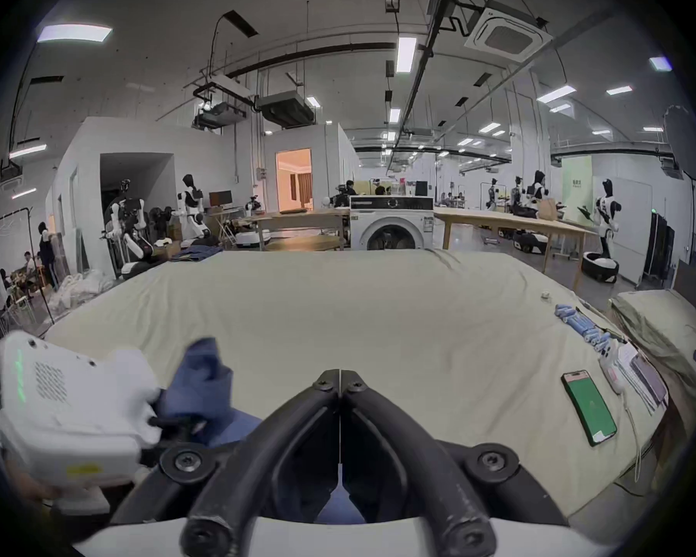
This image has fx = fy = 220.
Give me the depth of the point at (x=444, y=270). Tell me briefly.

Estimated at 0.78 m.

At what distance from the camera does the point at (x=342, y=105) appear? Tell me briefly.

Around 6.85 m.

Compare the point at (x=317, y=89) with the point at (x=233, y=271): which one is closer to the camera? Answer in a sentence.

The point at (x=233, y=271) is closer to the camera.

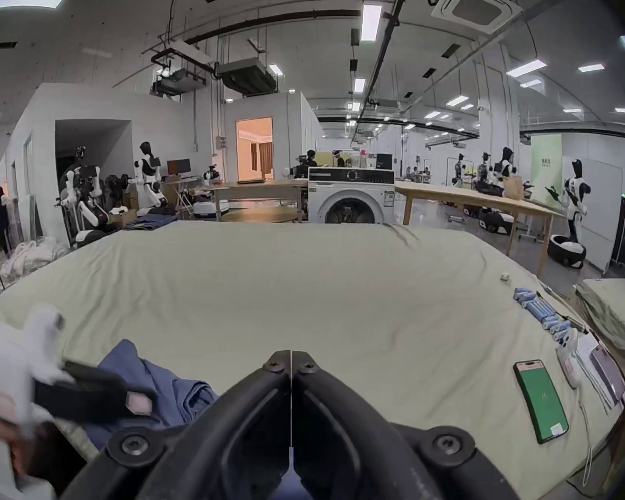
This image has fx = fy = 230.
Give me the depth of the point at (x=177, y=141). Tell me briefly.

Estimated at 4.79 m.

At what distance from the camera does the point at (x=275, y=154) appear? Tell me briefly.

Around 6.07 m.

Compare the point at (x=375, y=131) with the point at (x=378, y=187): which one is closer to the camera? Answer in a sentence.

The point at (x=378, y=187) is closer to the camera.

